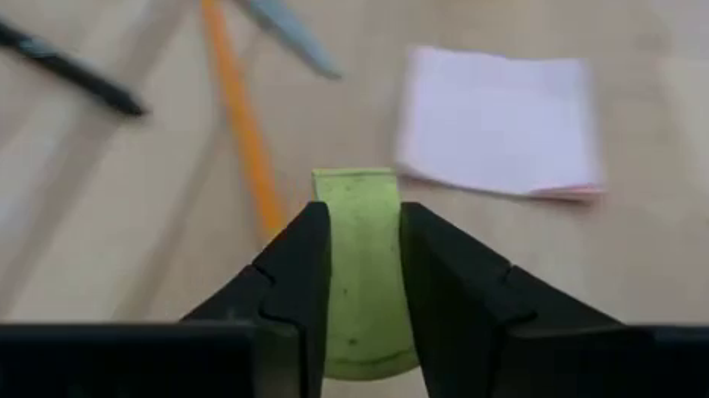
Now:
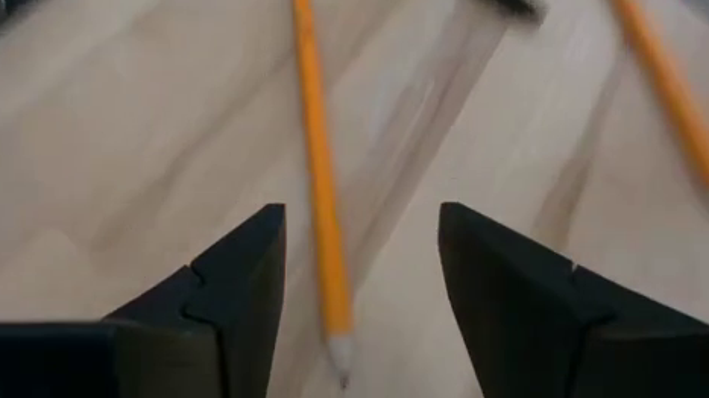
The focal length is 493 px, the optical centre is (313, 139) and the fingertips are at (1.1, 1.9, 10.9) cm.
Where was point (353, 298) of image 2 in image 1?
out of view
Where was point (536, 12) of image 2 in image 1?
[144, 112]
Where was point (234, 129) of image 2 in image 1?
out of view
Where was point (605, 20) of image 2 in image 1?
[209, 93]
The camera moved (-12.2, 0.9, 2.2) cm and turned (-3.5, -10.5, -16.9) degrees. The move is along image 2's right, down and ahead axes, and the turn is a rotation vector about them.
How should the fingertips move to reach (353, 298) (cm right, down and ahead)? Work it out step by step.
Same point in image 1: out of view, so can't triangulate
Depth ≈ 14.1 cm
Right of the camera = (x - centre x) · depth / focal length = (353 - 313) · 14.1 / 493 = 1.1 cm
Down from the camera = (y - centre y) · depth / focal length = (298 - 139) · 14.1 / 493 = 4.5 cm
From the fingertips = (right, down, depth) - fingertips = (1.1, 4.5, 14.1) - (1.1, 1.9, 10.9) = (0.0, 2.6, 3.2) cm
Would the fingertips close on that exact spot? no
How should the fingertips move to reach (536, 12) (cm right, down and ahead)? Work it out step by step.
Same point in image 1: (144, 112)
Lens distortion: small
With the camera's turn undone = (144, 112) rotated by (3.5, 10.5, 16.9) degrees = (257, 50)
Parallax in x = 257 - 536 = -279 px
Pixels from centre = 257 - 313 = -56 px
Depth = (focal length · move right - pixels from centre · move ahead) / parallax = (493 · (-12.2) - (-56) · 2.2) / (-279) = (-6014.6 - (-123.2)) / (-279) = -5891.4 / (-279) = 21.1 cm
Right of the camera = (x - centre x) · depth / focal length = (536 - 313) · 21.1 / 493 = 9.5 cm
Down from the camera = (y - centre y) · depth / focal length = (12 - 139) · 21.1 / 493 = -5.4 cm
From the fingertips = (right, down, depth) - fingertips = (9.5, -5.4, 21.1) - (1.1, 1.9, 10.9) = (8.4, -7.3, 10.2) cm
Would the fingertips close on that exact spot? no
